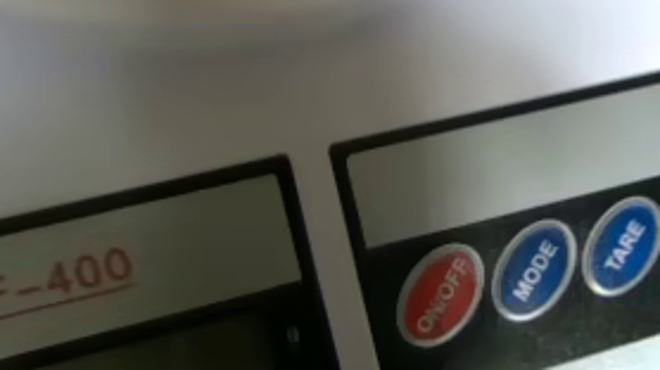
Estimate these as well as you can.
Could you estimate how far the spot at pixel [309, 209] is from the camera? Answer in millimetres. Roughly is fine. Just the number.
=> 106
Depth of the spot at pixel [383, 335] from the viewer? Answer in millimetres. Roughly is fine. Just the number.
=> 107
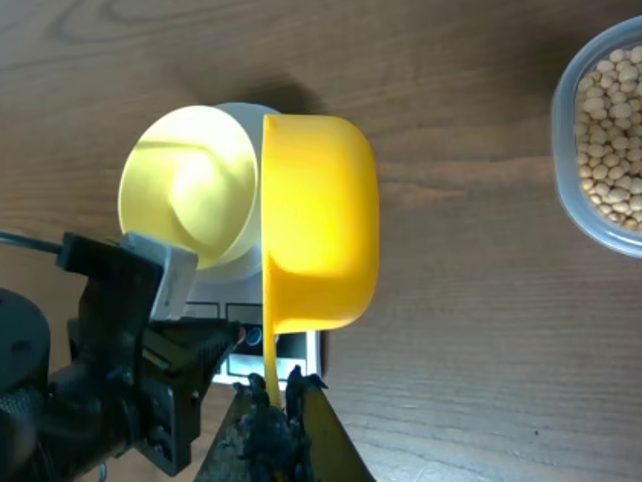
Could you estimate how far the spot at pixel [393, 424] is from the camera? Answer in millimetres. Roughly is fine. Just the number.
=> 339
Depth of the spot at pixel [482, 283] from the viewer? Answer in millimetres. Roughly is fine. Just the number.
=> 332
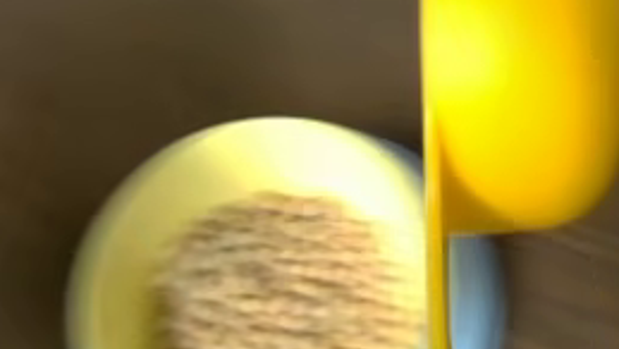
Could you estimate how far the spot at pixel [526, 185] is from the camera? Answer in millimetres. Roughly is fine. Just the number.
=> 102
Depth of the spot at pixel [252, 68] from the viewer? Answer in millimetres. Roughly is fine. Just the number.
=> 401
